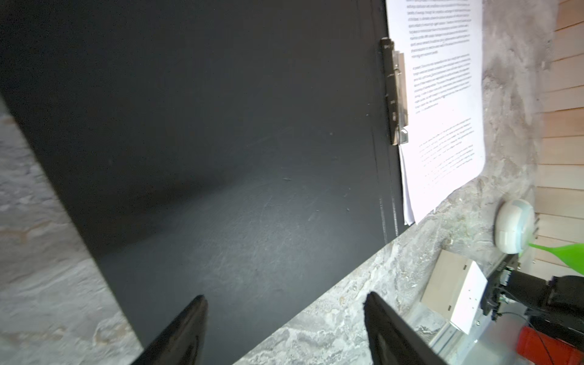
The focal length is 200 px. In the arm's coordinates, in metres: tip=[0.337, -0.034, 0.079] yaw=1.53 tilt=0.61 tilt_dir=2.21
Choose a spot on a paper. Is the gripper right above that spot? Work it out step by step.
Paper: at (435, 28)
Where the gripper would land: (240, 253)
Error right in the image ≈ 0.235 m
Error up in the image ≈ 0.211 m
Image right, in the arm's axes = (cos(yaw), sin(yaw)) = (cos(1.53), sin(1.53)) = (0.041, 0.999)
Image up, in the arm's axes = (-sin(yaw), cos(yaw)) = (-0.999, 0.041)
Move = error right × image right + error up × image up = 0.235 × (0.041, 0.999) + 0.211 × (-0.999, 0.041) = (-0.201, 0.243) m
New position = tip + move = (0.337, -0.034) + (-0.201, 0.243) = (0.136, 0.209) m
Length of the move = √((-0.201)² + 0.243²) = 0.315 m
Lined up (within 0.02 m)? 0.315 ≥ 0.02, so no
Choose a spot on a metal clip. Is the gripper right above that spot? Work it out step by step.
Metal clip: at (394, 65)
Where the gripper would land: (240, 253)
Error right in the image ≈ 0.155 m
Error up in the image ≈ 0.153 m
Image right, in the arm's axes = (cos(yaw), sin(yaw)) = (cos(1.53), sin(1.53)) = (0.041, 0.999)
Image up, in the arm's axes = (-sin(yaw), cos(yaw)) = (-0.999, 0.041)
Move = error right × image right + error up × image up = 0.155 × (0.041, 0.999) + 0.153 × (-0.999, 0.041) = (-0.146, 0.161) m
New position = tip + move = (0.337, -0.034) + (-0.146, 0.161) = (0.191, 0.127) m
Length of the move = √((-0.146)² + 0.161²) = 0.217 m
Lined up (within 0.02 m)? 0.217 ≥ 0.02, so no
